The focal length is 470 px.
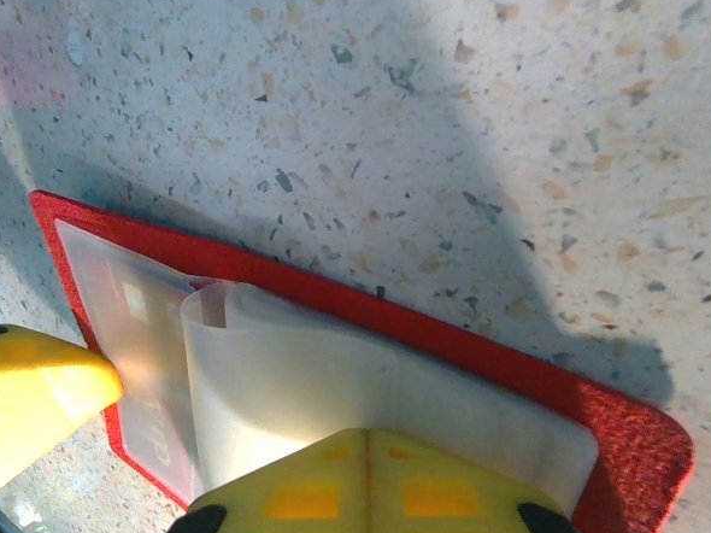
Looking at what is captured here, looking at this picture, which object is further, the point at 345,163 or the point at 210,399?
the point at 210,399

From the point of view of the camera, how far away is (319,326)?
9.2 centimetres

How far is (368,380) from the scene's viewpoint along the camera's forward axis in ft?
0.288

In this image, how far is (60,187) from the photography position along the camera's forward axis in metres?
0.145

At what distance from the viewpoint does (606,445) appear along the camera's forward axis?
2.78 inches

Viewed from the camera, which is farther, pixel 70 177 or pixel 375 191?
pixel 70 177

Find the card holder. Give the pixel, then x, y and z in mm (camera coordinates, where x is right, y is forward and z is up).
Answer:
[632,449], at (42, 69, -27)

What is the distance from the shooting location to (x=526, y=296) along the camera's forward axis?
7.4 centimetres

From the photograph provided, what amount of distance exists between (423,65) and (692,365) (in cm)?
5.8

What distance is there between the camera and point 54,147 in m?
0.140

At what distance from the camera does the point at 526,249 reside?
0.235 feet

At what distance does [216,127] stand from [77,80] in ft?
0.170

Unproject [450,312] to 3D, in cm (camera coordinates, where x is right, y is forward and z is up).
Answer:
(1.7, 8.2, -0.8)

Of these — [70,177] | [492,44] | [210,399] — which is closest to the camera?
[492,44]

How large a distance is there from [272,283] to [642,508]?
3.02 inches

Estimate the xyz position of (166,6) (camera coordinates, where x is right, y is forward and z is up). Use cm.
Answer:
(-3.9, 9.8, 5.3)

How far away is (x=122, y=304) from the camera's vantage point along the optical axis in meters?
0.134

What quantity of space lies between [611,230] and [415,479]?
0.046m
